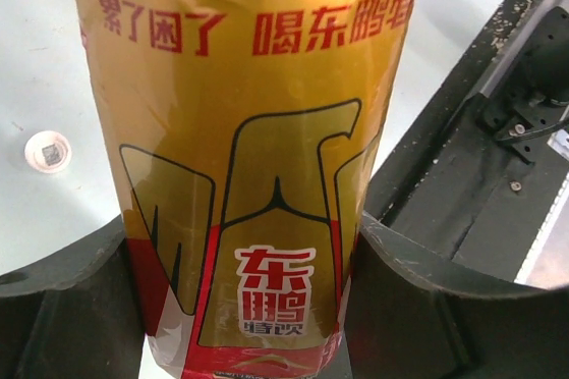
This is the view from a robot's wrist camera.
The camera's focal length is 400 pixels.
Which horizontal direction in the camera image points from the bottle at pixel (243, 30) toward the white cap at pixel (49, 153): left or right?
left

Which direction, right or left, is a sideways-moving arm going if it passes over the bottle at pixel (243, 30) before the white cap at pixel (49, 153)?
left

